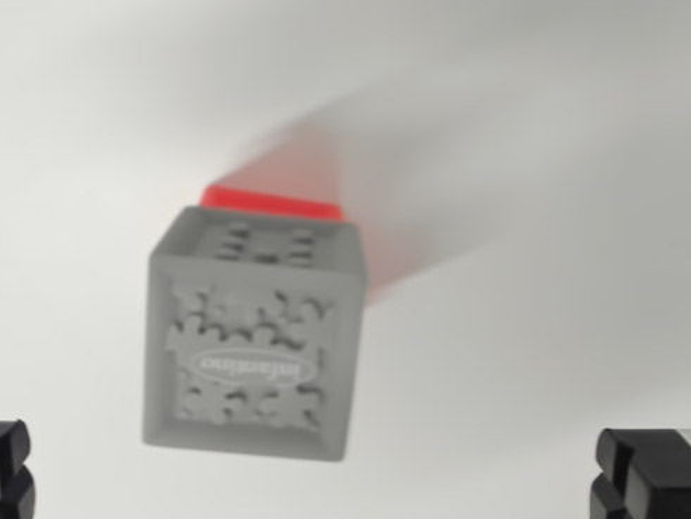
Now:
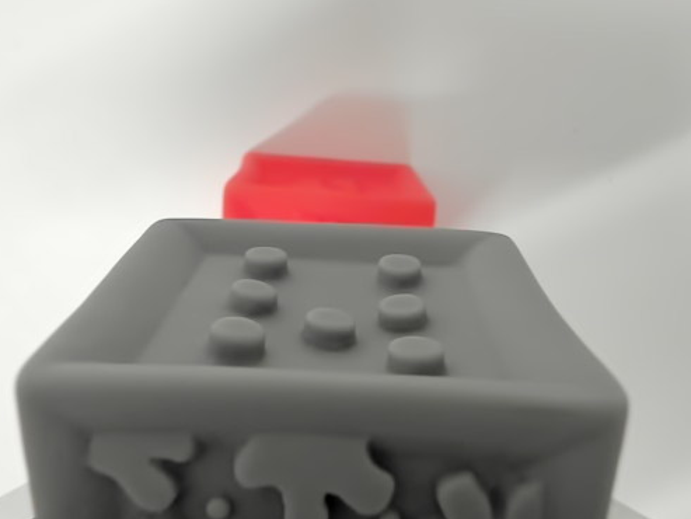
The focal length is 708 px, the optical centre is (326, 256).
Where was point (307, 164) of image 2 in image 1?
[256, 199]
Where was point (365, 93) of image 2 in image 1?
[306, 145]
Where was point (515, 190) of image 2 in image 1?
[422, 230]
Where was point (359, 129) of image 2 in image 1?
[300, 174]
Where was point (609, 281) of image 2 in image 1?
[494, 308]
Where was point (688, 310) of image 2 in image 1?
[556, 335]
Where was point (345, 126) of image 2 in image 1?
[289, 170]
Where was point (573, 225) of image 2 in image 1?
[467, 261]
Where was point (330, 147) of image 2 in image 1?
[275, 186]
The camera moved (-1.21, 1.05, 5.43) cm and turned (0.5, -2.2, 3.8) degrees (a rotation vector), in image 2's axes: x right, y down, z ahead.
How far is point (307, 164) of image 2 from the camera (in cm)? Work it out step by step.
In image 1: (256, 199)
Lens distortion: small
Corrected for the turn = (256, 199) rotated by (-0.5, 2.2, -3.8) degrees = (280, 209)
Shift in y = 209 - 164 = 45 px
Pixels from centre = 209 - 256 = -47 px
Depth = (focal length · move down - pixels from centre · move ahead) / shift = (708 · 1.05 - (-47) · 5.43) / 45 = (743.4 - (-255.21)) / 45 = 998.61 / 45 = 22.2 cm
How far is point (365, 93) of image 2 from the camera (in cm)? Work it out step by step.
In image 1: (306, 145)
Lens distortion: small
Corrected for the turn = (306, 145) rotated by (-0.5, 2.2, -3.8) degrees = (326, 152)
Shift in y = 152 - 93 = 59 px
Pixels from centre = 152 - 256 = -104 px
Depth = (focal length · move down - pixels from centre · move ahead) / shift = (708 · 1.05 - (-104) · 5.43) / 59 = (743.4 - (-564.72)) / 59 = 1308.12 / 59 = 22.2 cm
